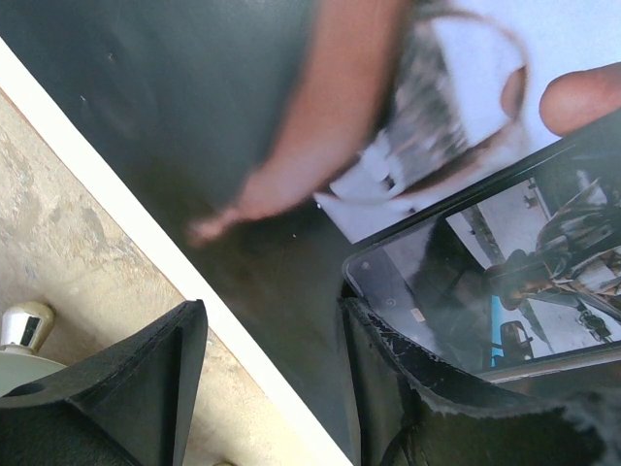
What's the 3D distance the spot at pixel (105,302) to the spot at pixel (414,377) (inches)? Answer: ~7.2 inches.
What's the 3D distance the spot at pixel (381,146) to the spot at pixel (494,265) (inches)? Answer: ~1.9 inches.
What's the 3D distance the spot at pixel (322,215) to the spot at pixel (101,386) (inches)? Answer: ~3.3 inches.
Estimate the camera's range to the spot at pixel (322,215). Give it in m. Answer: ~0.136 meters.
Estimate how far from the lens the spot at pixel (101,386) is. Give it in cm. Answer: ~7.0 centimeters.
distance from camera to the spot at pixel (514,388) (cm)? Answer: ~14.7 centimeters.
